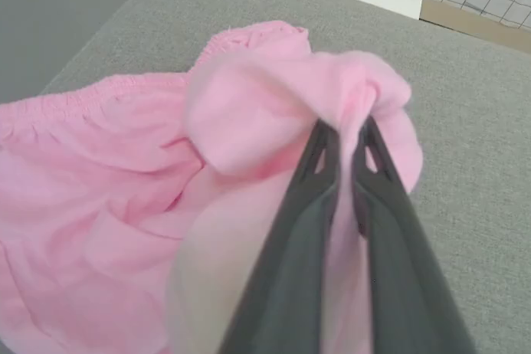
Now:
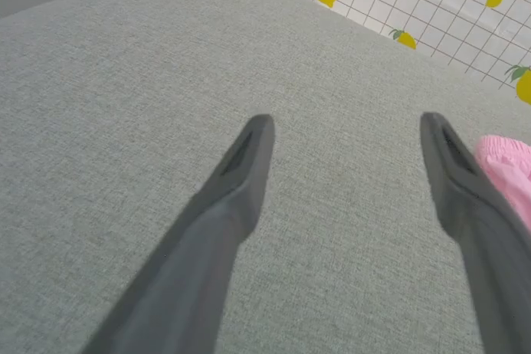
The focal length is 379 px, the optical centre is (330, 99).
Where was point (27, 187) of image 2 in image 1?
out of view
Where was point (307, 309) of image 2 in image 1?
out of view
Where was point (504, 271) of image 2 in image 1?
on the gripper
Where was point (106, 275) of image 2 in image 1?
out of view
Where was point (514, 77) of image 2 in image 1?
out of view
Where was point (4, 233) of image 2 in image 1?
out of view
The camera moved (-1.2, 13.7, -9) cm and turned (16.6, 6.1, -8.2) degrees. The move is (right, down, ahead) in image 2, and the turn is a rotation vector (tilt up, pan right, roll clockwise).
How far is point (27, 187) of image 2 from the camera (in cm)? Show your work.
Match in image 1: out of view, so can't triangulate
Estimated depth ≈ 18.6 cm
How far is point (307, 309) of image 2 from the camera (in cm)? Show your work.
Match in image 1: out of view, so can't triangulate
Estimated depth ≈ 18.4 cm
